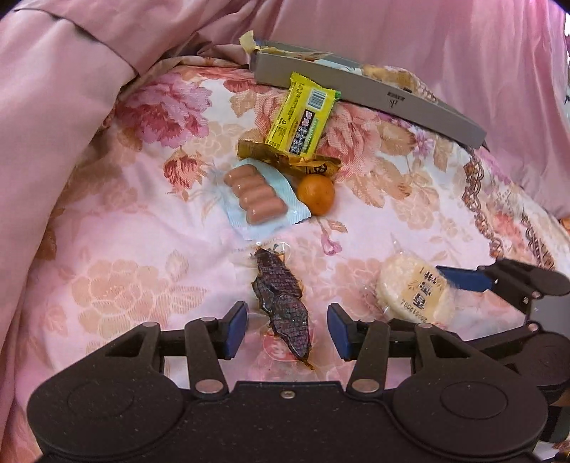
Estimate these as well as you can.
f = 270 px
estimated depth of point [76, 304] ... 11.7 centimeters
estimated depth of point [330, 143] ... 27.7 centimeters
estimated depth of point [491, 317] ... 19.9 centimeters
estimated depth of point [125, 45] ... 15.9 centimeters
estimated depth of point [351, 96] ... 26.5 centimeters
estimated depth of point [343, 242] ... 22.6 centimeters
